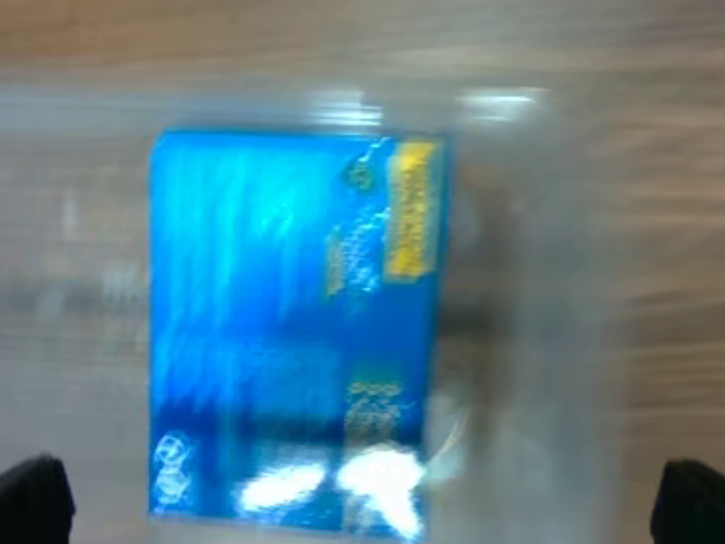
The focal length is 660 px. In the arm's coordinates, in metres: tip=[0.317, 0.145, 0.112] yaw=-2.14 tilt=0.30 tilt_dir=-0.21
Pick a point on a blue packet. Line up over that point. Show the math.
Blue packet: pixel (299, 216)
Going straight down, the gripper lands at: (385, 348)
Error right in the picture ≈ -0.023 m
Error up in the picture ≈ 0.034 m
Picture right, in the arm's axes = (cos(yaw), sin(yaw)) = (cos(-2.14), sin(-2.14)) = (-0.539, -0.842)
Picture up, in the arm's axes = (-sin(yaw), cos(yaw)) = (0.842, -0.539)
Move = error right × picture right + error up × picture up = -0.023 × (-0.539, -0.842) + 0.034 × (0.842, -0.539) = (0.041, 0.001) m
Goal = tip + move = (0.317, 0.145) + (0.041, 0.001) = (0.358, 0.146) m
Distance to move = √(0.041² + 0.001²) = 0.041 m
Lined up before the move (within 0.02 m)? 0.041 ≥ 0.02, so no
